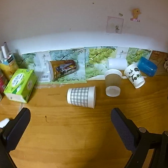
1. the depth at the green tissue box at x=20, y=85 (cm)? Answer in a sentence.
Along the camera's viewing axis, the green tissue box at x=20, y=85 is 31.6 cm out.
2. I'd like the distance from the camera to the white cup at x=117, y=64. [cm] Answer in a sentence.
Looking through the camera, the white cup at x=117, y=64 is about 43.4 cm away.
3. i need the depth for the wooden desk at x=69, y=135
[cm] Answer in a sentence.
In this image, the depth of the wooden desk at x=69, y=135 is roughly 27.2 cm.
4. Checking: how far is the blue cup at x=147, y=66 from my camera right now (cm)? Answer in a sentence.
The distance between the camera and the blue cup at x=147, y=66 comes out to 43.2 cm.
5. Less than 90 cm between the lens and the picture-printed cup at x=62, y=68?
yes
